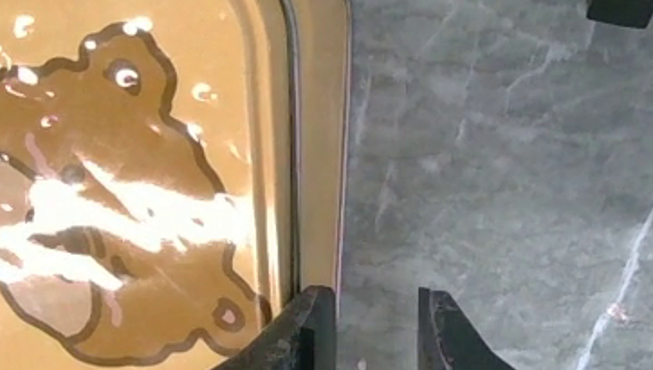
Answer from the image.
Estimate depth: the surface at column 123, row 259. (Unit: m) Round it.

0.14

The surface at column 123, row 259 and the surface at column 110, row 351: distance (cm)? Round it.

2

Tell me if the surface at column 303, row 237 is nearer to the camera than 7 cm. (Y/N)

N.

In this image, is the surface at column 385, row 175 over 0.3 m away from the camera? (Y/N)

N.

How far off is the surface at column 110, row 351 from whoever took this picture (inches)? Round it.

6

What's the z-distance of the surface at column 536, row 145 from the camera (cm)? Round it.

19

